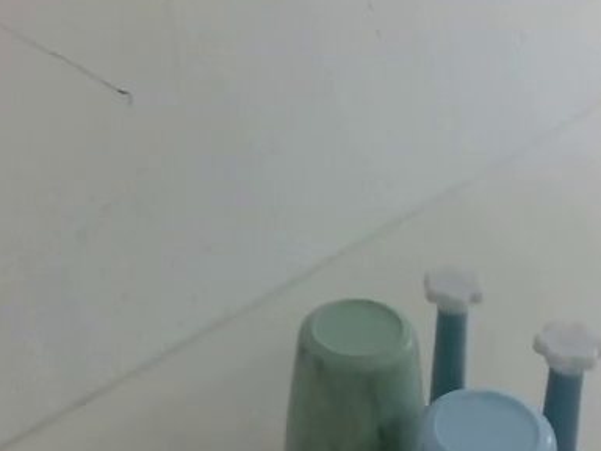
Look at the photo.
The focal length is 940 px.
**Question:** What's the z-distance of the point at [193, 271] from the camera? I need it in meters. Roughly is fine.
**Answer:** 0.67 meters.

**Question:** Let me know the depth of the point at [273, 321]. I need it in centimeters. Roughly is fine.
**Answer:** 71 centimeters.

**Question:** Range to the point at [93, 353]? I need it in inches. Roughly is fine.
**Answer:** 25 inches.

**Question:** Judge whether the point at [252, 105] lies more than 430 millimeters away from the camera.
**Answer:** Yes.

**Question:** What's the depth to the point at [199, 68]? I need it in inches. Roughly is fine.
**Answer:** 24 inches.

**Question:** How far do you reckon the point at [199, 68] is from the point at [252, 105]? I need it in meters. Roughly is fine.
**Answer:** 0.06 meters.

